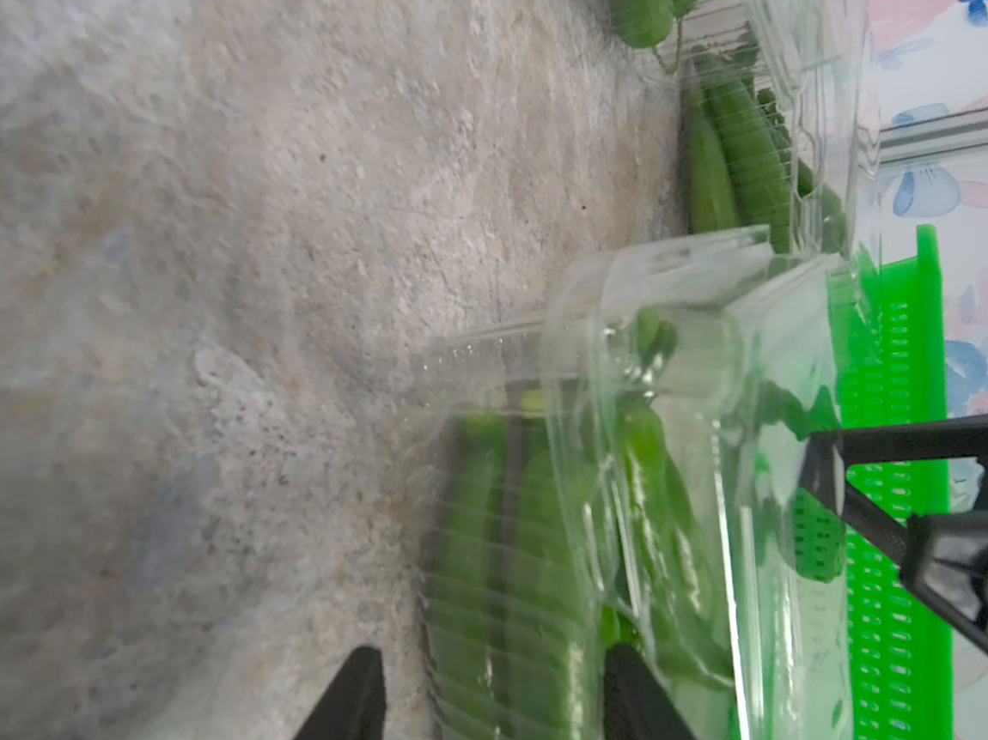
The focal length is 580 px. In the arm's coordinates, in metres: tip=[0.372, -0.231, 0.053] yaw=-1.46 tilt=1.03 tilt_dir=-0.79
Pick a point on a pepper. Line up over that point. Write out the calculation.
Pepper: at (465, 617)
Spot straight below the gripper: (349, 614)
Gap right in the image ≈ 0.023 m
Gap up in the image ≈ -0.005 m
Image right, in the arm's axes = (cos(yaw), sin(yaw)) = (cos(-1.46), sin(-1.46)) = (0.111, -0.994)
Image up, in the arm's axes = (-sin(yaw), cos(yaw)) = (0.994, 0.111)
Move = gap right × image right + gap up × image up = 0.023 × (0.111, -0.994) + (-0.005) × (0.994, 0.111) = (-0.002, -0.023) m
New position = tip + move = (0.372, -0.231) + (-0.002, -0.023) = (0.370, -0.254) m
Distance to move = √((-0.002)² + (-0.023)²) = 0.023 m
Lined up to begin with (within 0.02 m)? 0.023 ≥ 0.02, so no
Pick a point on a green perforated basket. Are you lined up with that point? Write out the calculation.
Green perforated basket: at (888, 356)
Spot straight below the gripper: (349, 614)
Gap right in the image ≈ 0.316 m
Gap up in the image ≈ 0.061 m
Image right, in the arm's axes = (cos(yaw), sin(yaw)) = (cos(-1.46), sin(-1.46)) = (0.111, -0.994)
Image up, in the arm's axes = (-sin(yaw), cos(yaw)) = (0.994, 0.111)
Move = gap right × image right + gap up × image up = 0.316 × (0.111, -0.994) + 0.061 × (0.994, 0.111) = (0.096, -0.307) m
New position = tip + move = (0.372, -0.231) + (0.096, -0.307) = (0.468, -0.538) m
Distance to move = √(0.096² + (-0.307)²) = 0.322 m
Lined up (within 0.02 m)? 0.322 ≥ 0.02, so no
